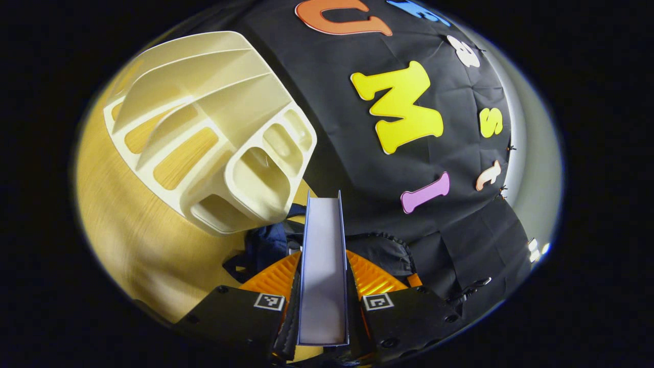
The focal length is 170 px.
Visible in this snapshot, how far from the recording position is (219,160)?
288mm

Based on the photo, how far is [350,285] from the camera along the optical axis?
0.275 ft

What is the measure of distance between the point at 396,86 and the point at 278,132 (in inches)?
18.39

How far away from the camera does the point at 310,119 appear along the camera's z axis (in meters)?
0.491

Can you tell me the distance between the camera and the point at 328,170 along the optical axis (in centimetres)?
65.1

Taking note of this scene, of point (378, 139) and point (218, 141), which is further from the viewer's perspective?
point (378, 139)

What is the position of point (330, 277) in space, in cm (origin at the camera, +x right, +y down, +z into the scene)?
(0.4, 7.7, 10.3)

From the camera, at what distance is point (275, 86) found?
24.3cm

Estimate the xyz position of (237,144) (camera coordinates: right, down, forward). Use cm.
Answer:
(-20.6, -10.9, 32.7)

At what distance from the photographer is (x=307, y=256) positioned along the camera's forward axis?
0.118m

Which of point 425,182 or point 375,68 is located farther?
point 425,182

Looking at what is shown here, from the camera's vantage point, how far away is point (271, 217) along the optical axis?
19.9 cm

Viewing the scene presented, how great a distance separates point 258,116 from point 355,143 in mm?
378

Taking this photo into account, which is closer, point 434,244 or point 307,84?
point 307,84

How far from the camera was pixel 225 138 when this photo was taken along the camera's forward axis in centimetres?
30.9

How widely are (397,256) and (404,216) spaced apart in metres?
0.505

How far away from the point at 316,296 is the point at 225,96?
15.00 inches
